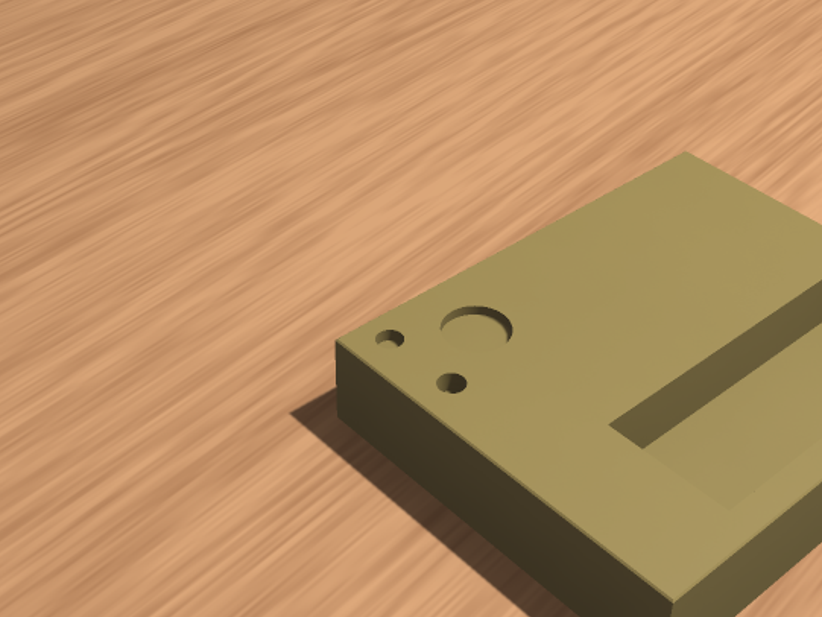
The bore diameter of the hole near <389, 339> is 0.8 centimeters.
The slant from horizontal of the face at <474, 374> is 1°.
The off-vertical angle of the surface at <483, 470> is 0°.
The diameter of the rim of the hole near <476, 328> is 2.0 centimeters.
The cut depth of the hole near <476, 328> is 0.3 centimeters.
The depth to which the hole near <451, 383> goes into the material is 0.6 centimeters.
